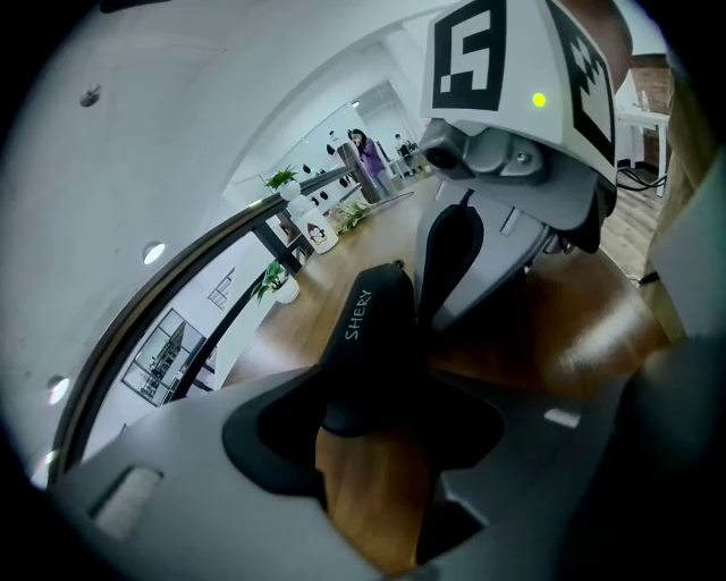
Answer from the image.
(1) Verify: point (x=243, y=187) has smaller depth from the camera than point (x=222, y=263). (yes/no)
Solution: yes
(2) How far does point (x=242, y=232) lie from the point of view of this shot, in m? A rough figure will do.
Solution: 0.5 m.
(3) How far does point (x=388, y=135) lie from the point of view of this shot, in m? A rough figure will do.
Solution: The camera is 3.3 m from point (x=388, y=135).
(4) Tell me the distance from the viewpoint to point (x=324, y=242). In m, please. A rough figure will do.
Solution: Depth: 0.5 m.
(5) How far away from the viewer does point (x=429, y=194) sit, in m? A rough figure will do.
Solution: The camera is 0.4 m from point (x=429, y=194).
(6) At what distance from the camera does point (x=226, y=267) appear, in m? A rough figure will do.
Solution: The camera is 3.6 m from point (x=226, y=267).
